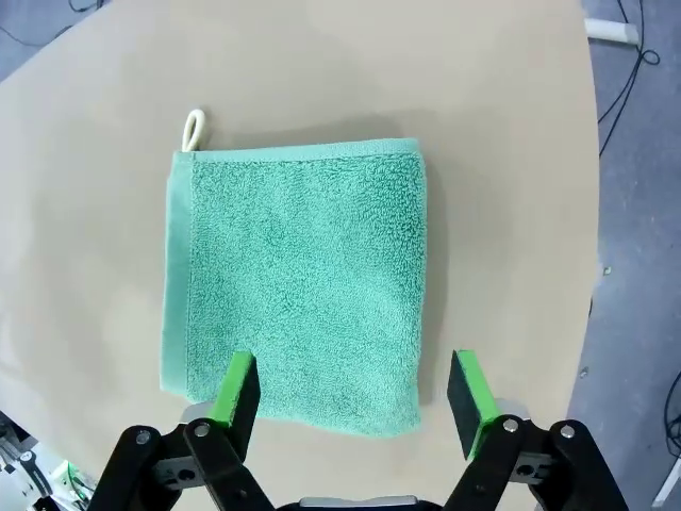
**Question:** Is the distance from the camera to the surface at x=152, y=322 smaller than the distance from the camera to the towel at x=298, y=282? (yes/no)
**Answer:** No.

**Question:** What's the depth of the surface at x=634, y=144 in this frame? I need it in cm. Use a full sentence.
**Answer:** The estimated depth of the surface at x=634, y=144 from the camera is 83.3 centimetres.

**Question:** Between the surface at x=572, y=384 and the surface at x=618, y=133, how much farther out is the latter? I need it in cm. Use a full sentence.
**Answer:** Subtracting the depth of the surface at x=572, y=384 from that of the surface at x=618, y=133 gives 62.7 centimetres.

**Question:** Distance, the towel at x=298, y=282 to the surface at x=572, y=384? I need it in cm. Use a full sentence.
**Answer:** A string stretched from the towel at x=298, y=282 to the surface at x=572, y=384 would measure 19.0 centimetres.

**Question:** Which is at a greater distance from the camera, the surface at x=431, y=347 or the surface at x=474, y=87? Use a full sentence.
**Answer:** Of the pair the surface at x=431, y=347 and the surface at x=474, y=87, the one farther out is the surface at x=431, y=347.

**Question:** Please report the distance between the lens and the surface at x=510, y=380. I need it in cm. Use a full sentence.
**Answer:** The distance from the camera to the surface at x=510, y=380 is 22.7 centimetres.

